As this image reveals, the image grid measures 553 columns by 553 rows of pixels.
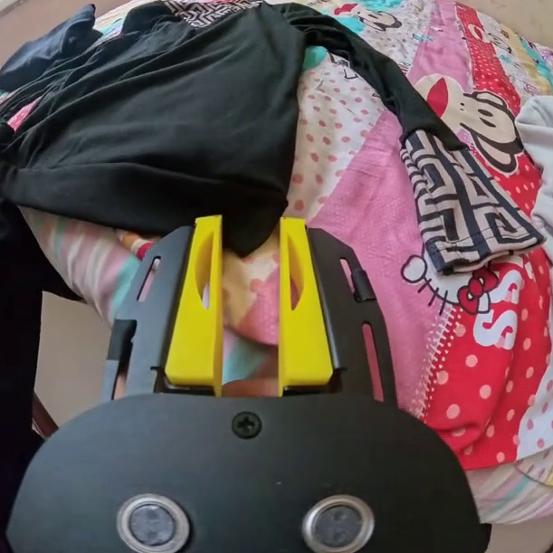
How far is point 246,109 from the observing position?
20.9cm

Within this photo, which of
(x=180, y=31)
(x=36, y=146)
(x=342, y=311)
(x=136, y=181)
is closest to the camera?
(x=342, y=311)

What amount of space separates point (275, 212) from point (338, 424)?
0.475 ft

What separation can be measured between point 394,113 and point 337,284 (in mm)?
267

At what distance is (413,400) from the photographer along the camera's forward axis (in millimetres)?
127

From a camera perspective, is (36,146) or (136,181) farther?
(36,146)

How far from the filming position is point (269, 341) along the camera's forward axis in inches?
5.39

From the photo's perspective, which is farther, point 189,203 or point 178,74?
point 178,74

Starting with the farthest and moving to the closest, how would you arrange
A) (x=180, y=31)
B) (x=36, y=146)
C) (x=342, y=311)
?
(x=180, y=31) → (x=36, y=146) → (x=342, y=311)

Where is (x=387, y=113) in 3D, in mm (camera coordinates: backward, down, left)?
(-237, -178, -134)

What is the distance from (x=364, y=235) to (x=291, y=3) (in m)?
0.58

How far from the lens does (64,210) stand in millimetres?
164

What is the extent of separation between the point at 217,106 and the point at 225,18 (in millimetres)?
320

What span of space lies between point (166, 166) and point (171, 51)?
0.27 metres

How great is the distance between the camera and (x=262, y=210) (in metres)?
0.17

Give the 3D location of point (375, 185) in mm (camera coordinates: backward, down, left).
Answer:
(-193, -72, -83)

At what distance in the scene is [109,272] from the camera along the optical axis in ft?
0.53

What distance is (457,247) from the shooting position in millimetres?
154

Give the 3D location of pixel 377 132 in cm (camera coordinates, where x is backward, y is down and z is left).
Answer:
(-21.9, -13.9, -10.7)

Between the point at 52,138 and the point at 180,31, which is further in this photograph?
the point at 180,31

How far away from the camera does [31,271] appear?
0.27m

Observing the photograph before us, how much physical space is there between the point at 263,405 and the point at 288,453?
1.2cm

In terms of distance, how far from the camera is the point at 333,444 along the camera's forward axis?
49 millimetres
